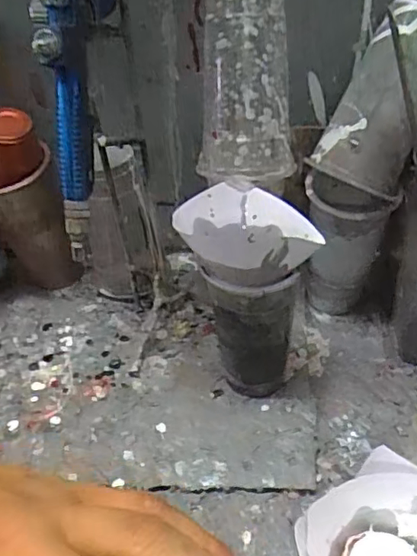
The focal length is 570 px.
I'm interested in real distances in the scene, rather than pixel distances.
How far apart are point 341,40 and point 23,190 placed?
0.34 m

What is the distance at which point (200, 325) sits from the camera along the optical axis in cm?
63.1

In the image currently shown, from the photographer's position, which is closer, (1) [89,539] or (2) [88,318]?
(1) [89,539]

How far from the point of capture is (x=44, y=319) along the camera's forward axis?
0.65 meters

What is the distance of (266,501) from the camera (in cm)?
49.0

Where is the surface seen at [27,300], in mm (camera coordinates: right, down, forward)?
(-209, 28, 676)

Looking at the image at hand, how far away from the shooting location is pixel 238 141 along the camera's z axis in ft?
1.66

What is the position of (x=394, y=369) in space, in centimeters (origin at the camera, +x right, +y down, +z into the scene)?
(19.4, 9.6, 57.7)

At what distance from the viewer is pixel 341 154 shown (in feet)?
1.69

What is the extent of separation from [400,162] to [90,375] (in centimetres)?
36.5

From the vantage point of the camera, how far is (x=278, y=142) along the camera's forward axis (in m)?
0.52

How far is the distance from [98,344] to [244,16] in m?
0.35

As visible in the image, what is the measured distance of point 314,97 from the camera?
60.6 centimetres

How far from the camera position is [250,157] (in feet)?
1.68

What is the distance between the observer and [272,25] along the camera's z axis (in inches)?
18.96

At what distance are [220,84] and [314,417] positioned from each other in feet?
1.04

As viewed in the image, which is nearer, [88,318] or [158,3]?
[158,3]

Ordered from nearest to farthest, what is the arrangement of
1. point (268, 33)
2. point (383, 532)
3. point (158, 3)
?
point (383, 532) → point (268, 33) → point (158, 3)

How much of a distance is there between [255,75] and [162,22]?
0.13m

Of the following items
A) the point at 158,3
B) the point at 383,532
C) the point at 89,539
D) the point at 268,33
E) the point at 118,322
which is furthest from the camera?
the point at 118,322

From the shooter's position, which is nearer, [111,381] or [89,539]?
[89,539]

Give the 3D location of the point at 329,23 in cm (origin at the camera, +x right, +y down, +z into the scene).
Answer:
(11.4, -23.4, 55.5)

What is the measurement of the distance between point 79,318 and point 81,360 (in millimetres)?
60
